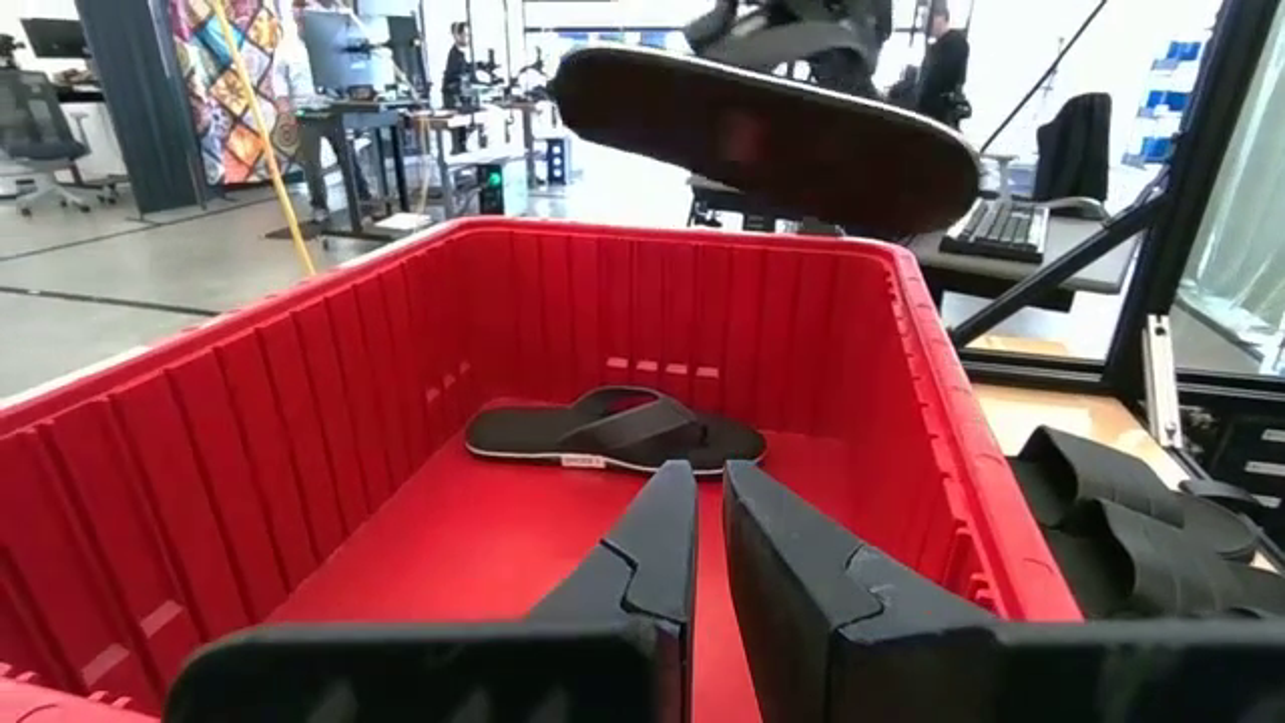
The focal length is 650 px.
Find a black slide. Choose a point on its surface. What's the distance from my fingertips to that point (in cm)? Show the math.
Where the fingertips would meet: at (708, 481), depth ≈ 11.0 cm
Black slide: at (627, 428), depth ≈ 57.4 cm
Ahead = object depth - fingertip depth = 57.4 - 11.0 = 46.4 cm
Right of the fingertips ≈ -2.8 cm
Down from the fingertips ≈ 3.4 cm
Total distance = √(ahead² + right² + down²) = √(46.4² + (-2.8)² + 3.4²) = 46.6 cm
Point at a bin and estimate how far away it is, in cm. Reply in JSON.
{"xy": [247, 485], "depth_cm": 40.6}
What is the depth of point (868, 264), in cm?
55.9
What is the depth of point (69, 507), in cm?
31.0
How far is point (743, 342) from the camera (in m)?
0.630
